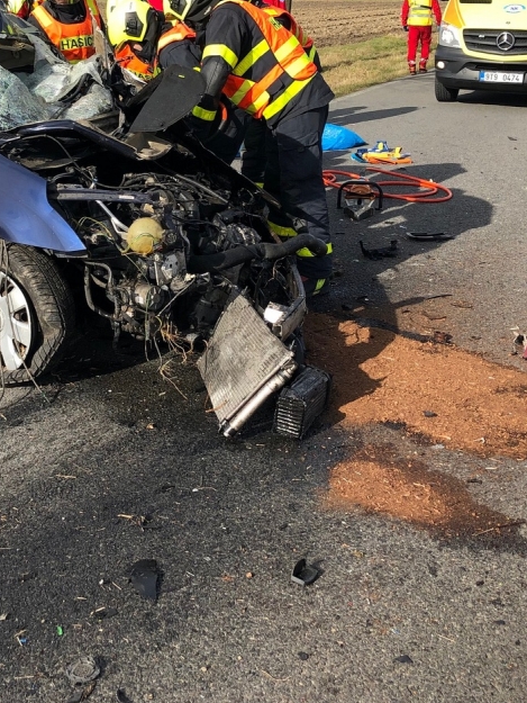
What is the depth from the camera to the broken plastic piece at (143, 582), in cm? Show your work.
Opposite edges: (151, 559), (152, 601)
Actual size parallel to the image plane ≈ 14.1 cm
Size in pixels = sqrt((152 - 151)^2 + (601 - 559)^2) = 42 px
Focal length ≈ 860 px
Depth = focal length * actual size / size in pixels = 860 * 14.1 / 42 = 288.7 cm
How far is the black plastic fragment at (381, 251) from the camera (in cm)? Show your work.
Opposite edges: (360, 250), (398, 248)
Actual size parallel to the image plane ≈ 27.8 cm
Size in pixels = sqrt((398 - 360)^2 + (250 - 248)^2) = 38 px
Depth = focal length * actual size / size in pixels = 860 * 27.8 / 38 = 629.2 cm
